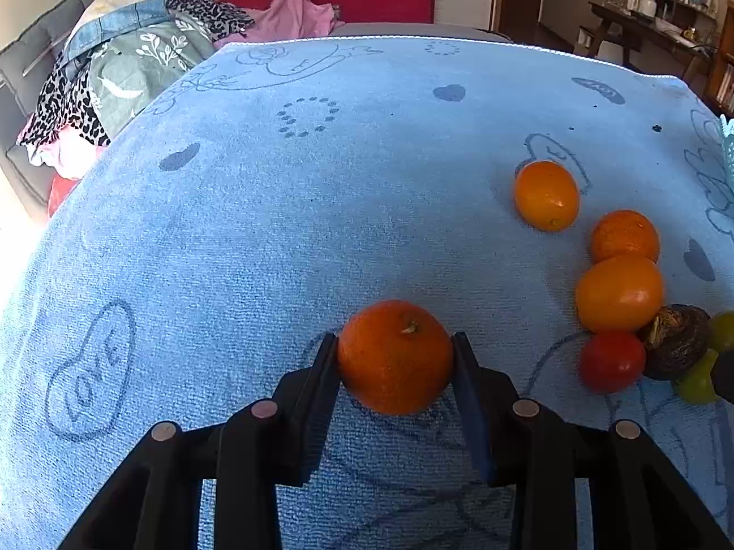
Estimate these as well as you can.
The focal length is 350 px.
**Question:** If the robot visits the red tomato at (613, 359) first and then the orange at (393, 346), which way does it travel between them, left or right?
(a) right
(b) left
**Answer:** (b) left

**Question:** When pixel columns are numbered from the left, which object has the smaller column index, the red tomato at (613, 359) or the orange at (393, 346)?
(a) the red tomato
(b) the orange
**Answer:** (b) the orange

